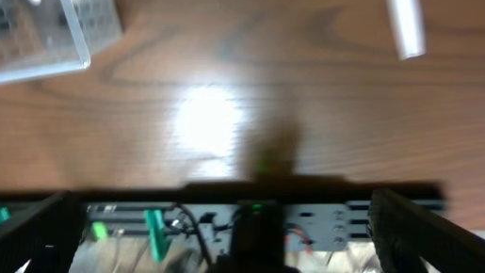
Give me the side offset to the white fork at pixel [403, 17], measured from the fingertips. 6.5 in to the right
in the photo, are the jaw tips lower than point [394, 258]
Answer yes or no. No
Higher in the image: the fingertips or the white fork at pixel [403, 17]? The white fork at pixel [403, 17]
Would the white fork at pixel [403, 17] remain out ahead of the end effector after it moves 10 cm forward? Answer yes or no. Yes
